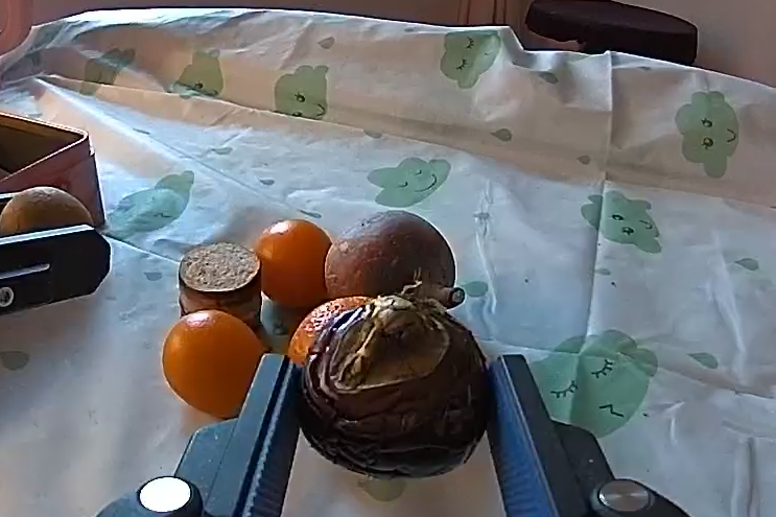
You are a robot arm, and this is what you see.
Which direction, right or left, must x grow across the image so that the dark round fruit at column 394, row 393 gets a smaller x than the brown fruit at column 34, row 209?
left
If I'm looking into the lens and want the dark round fruit at column 394, row 393 moved next to the brown fruit at column 34, row 209, do I move it to my right or left?
right
Would the dark round fruit at column 394, row 393 need a longer hook than the brown fruit at column 34, row 209 to pull it in to the camera?
no
Would the dark round fruit at column 394, row 393 need a longer hook than the brown fruit at column 34, row 209 to pull it in to the camera?
no
If the photo were a map with north at the top, would the brown fruit at column 34, row 209 be north of the dark round fruit at column 394, row 393?
yes
